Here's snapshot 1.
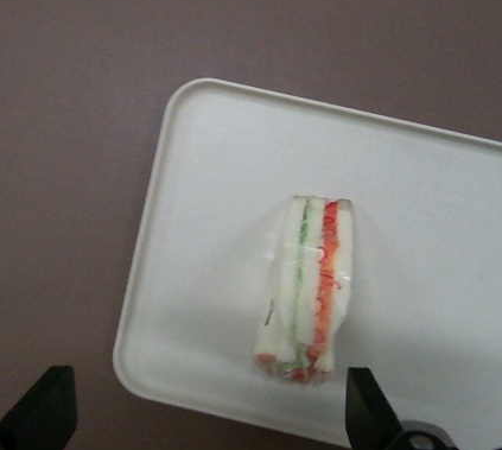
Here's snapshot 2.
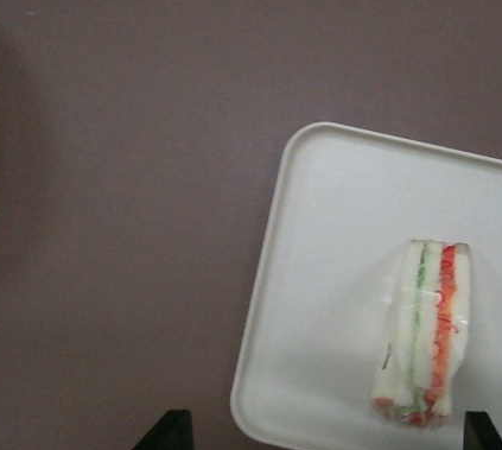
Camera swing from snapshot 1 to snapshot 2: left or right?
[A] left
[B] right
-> [A]
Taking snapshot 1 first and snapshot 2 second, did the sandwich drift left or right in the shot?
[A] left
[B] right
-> [B]
